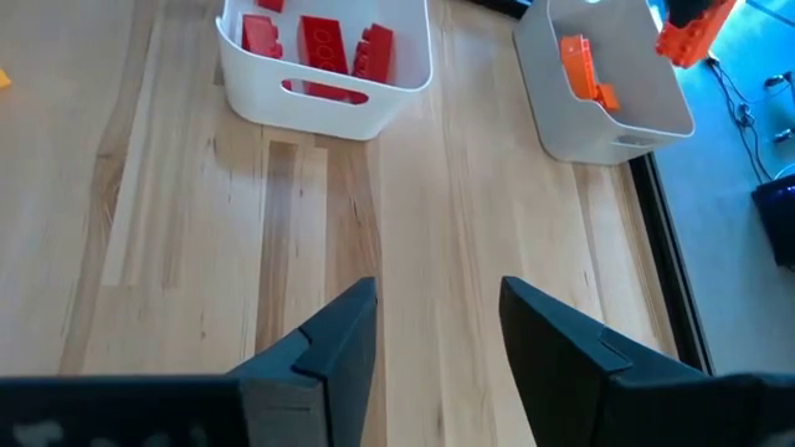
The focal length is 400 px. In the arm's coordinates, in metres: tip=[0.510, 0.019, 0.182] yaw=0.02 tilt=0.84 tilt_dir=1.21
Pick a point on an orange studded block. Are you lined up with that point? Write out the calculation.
Orange studded block: at (683, 42)
Spot straight below the gripper: (313, 354)
Gap right in the picture ≈ 0.222 m
Gap up in the picture ≈ 0.214 m
Picture right, in the arm's axes = (cos(yaw), sin(yaw)) = (cos(0.02), sin(0.02)) = (1.000, 0.020)
Picture up, in the arm's axes = (-sin(yaw), cos(yaw)) = (-0.020, 1.000)
Move = gap right × picture right + gap up × picture up = 0.222 × (1.000, 0.020) + 0.214 × (-0.020, 1.000) = (0.218, 0.218) m
Goal = tip + move = (0.510, 0.019) + (0.218, 0.218) = (0.728, 0.237) m
Length of the move = √(0.218² + 0.218²) = 0.308 m
Lined up (within 0.02 m)? 0.308 ≥ 0.02, so no
